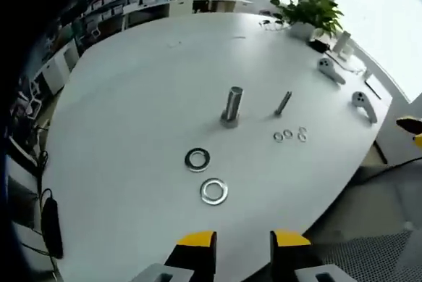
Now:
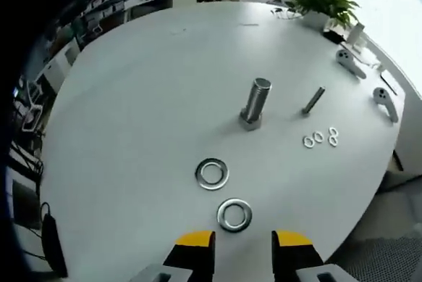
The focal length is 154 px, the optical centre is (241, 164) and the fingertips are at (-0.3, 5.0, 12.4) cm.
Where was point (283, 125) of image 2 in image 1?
[257, 124]
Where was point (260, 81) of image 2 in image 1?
[234, 89]
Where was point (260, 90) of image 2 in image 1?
[234, 96]
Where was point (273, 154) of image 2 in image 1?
[247, 146]
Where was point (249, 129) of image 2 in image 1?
[228, 127]
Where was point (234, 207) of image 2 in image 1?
[214, 185]
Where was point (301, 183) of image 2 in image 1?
[271, 170]
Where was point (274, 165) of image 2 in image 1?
[248, 155]
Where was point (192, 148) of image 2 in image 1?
[183, 140]
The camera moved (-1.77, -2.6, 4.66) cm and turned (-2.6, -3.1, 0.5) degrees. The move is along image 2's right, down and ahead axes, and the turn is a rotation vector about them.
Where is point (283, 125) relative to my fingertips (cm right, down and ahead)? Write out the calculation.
Same point in image 1: (257, 124)
Lens distortion: small
Corrected for the turn = (257, 124) rotated by (2.6, 3.1, -0.5) degrees = (265, 116)
Disparity in x = 265 - 283 = -18 px
Pixels from centre = 265 - 241 = 24 px
Depth = (focal length · move right - pixels from centre · move ahead) / disparity = (154 · (-1.77) - 24 · 4.66) / (-18) = (-272.58 - 111.84) / (-18) = -384.42 / (-18) = 21.4 cm
Right of the camera ≈ 6.2 cm
Down from the camera ≈ -5.6 cm
Offset = (right, down, depth) - fingertips = (6.2, -5.6, 21.4) - (-0.3, 5.0, 12.4) = (6.5, -10.6, 9.0) cm
Is that point where the fingertips would close? no
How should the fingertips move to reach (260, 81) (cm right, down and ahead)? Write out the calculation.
Same point in image 1: (234, 89)
Lens distortion: too large to triangulate
Estimated depth ≈ 13.8 cm
Right of the camera ≈ 1.9 cm
Down from the camera ≈ -8.3 cm
Offset = (right, down, depth) - fingertips = (1.9, -8.3, 13.8) - (-0.3, 5.0, 12.4) = (2.2, -13.3, 1.4) cm
Is that point where the fingertips would close? no
